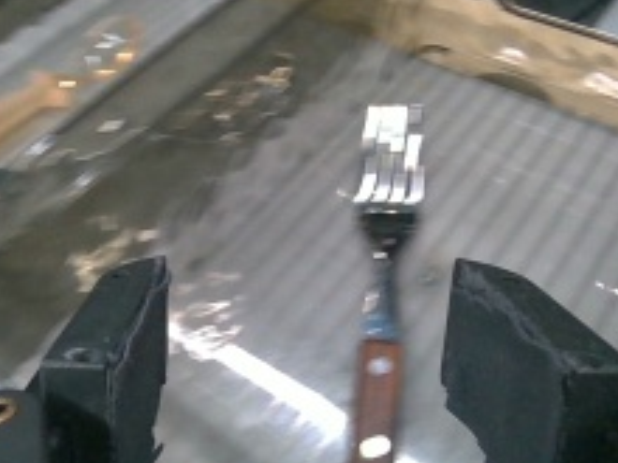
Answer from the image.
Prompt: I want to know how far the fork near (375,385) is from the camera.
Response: Looks like 20 cm.

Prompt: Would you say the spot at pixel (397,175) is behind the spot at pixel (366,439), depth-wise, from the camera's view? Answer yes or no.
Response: yes

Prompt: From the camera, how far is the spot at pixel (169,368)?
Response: The spot at pixel (169,368) sits about 21 cm away.

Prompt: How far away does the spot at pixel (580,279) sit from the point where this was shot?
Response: I'd estimate 23 cm.

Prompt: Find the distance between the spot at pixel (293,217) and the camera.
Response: The spot at pixel (293,217) sits about 25 cm away.

